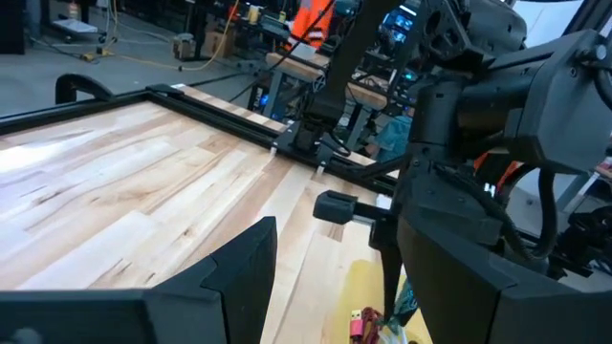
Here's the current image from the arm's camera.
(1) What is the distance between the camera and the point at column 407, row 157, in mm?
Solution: Roughly 261 mm from the viewpoint.
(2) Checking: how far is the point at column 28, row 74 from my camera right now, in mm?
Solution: The point at column 28, row 74 sits about 2452 mm away.
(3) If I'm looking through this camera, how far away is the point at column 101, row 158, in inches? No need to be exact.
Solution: Maybe 18 in.
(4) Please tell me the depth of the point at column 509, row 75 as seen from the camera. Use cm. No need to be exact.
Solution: 20 cm or so.
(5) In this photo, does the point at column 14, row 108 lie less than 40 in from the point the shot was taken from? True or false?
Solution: False.
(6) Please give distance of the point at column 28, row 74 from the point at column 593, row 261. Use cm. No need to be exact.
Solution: About 350 cm, straight-line.
